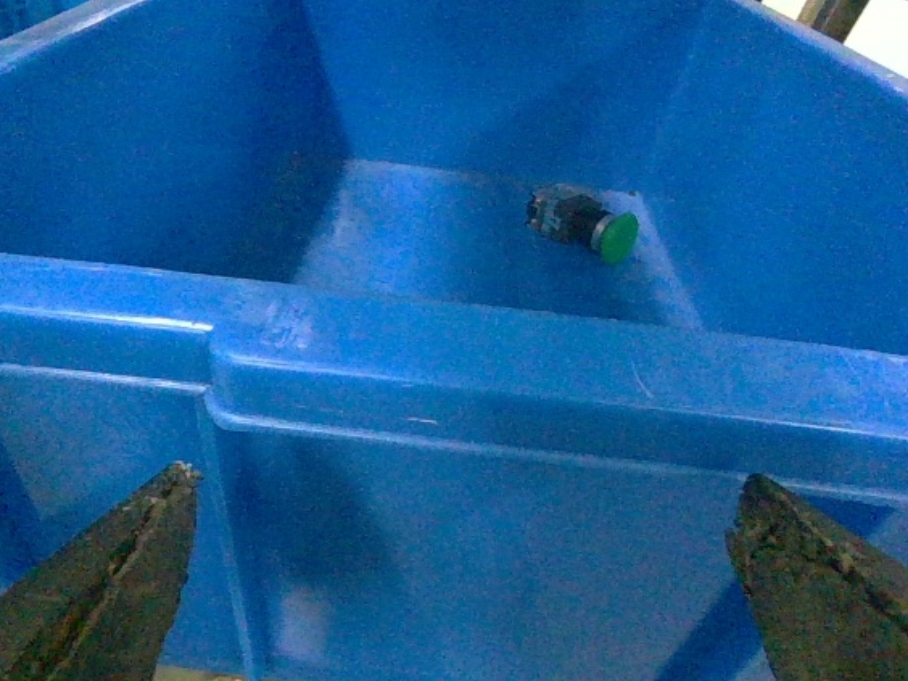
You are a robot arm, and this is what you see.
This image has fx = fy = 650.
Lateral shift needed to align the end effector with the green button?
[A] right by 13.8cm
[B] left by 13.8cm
[A] right by 13.8cm
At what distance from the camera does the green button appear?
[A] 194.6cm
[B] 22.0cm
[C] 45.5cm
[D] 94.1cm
[C] 45.5cm
